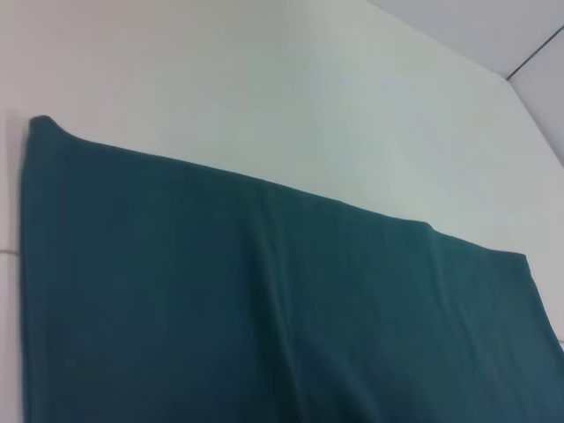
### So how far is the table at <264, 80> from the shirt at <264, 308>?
10.9 inches

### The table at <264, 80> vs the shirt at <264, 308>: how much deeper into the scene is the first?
7.5 inches

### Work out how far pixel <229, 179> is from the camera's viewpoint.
16.6 inches

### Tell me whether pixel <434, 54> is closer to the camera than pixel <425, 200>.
no

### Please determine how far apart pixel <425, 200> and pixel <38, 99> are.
15.6 inches

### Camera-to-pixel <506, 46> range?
38.4 inches

